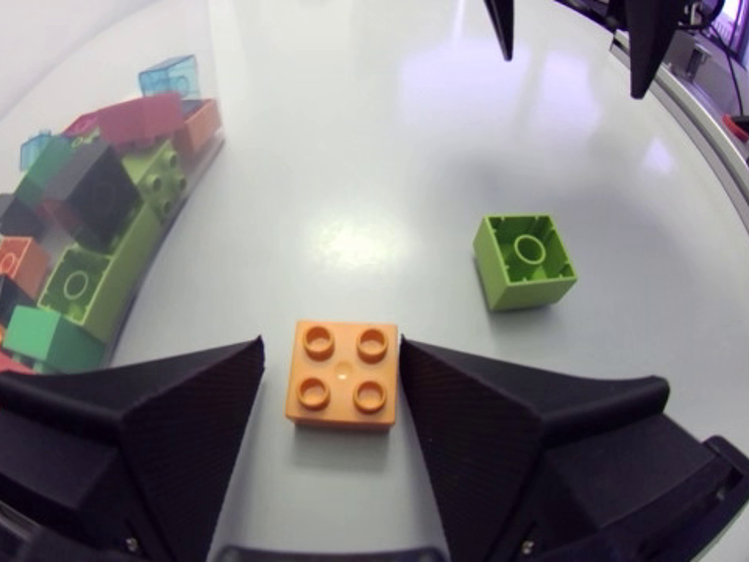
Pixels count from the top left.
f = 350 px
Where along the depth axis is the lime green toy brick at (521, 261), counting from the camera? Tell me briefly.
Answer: I'd say 11.5 cm.
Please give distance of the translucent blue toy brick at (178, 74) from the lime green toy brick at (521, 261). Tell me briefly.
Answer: Approximately 16.3 cm.
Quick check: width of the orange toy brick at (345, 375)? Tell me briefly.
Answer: Somewhere near 3.1 cm.
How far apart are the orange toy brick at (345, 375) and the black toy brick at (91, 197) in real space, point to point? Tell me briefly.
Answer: About 10.3 cm, straight-line.
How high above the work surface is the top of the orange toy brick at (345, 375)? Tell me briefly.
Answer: Its top is 2.3 cm up.
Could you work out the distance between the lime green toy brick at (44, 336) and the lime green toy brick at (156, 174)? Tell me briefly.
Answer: Around 8.4 cm, point to point.
